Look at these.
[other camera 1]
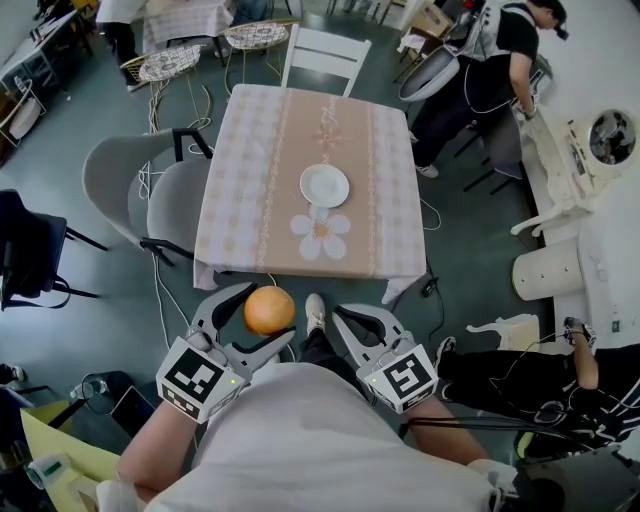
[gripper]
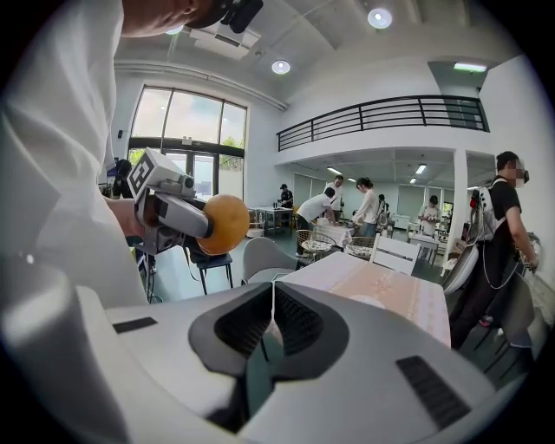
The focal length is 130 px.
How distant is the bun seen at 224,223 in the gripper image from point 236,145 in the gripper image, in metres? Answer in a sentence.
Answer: A string stretched from point 236,145 in the gripper image to the bun seen at 224,223 in the gripper image would measure 4.91 metres.
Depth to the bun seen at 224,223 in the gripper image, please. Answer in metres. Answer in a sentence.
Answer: The camera is separated from the bun seen at 224,223 in the gripper image by 0.15 metres.
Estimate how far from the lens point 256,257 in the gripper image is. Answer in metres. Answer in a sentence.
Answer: Point 256,257 in the gripper image sits 0.98 metres from the camera.
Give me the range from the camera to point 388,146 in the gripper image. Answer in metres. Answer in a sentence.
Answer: The distance from the camera to point 388,146 in the gripper image is 2.17 metres.
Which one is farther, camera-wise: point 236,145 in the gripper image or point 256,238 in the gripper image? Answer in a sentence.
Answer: Seen from the camera, of point 236,145 in the gripper image and point 256,238 in the gripper image the further one is point 236,145 in the gripper image.
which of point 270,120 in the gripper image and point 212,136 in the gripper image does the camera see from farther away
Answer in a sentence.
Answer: From the camera's viewpoint, the farther of point 270,120 in the gripper image and point 212,136 in the gripper image is point 270,120 in the gripper image.
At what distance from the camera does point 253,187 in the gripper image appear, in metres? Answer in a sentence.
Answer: Point 253,187 in the gripper image has a depth from the camera of 4.50 metres.
